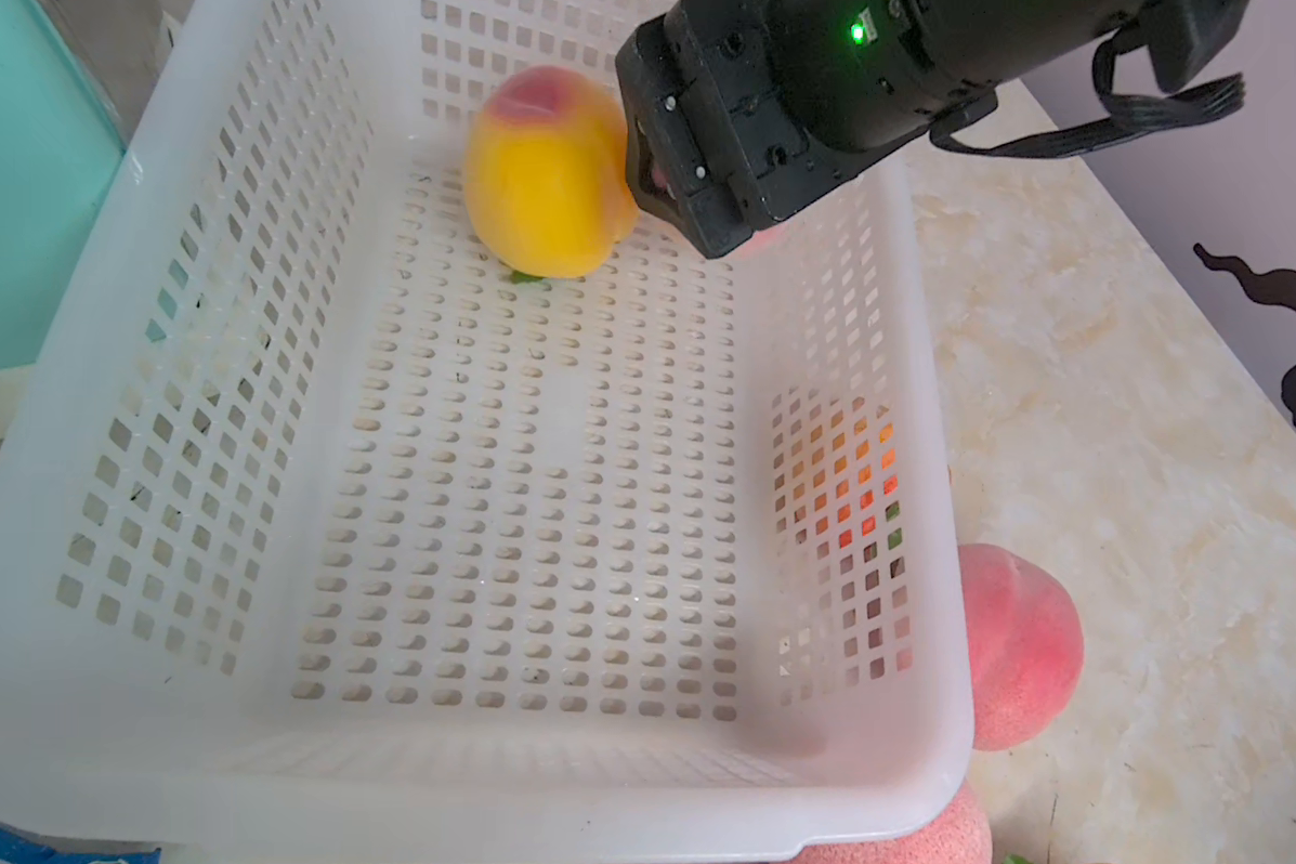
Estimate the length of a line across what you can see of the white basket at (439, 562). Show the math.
Physical size ≈ 26.8 cm
Edge pixels: (30, 383), (933, 383)
Apparent size = 933 − 30 = 903 px
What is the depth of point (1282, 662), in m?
0.436
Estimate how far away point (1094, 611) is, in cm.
40.4
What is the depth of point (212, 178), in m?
0.228
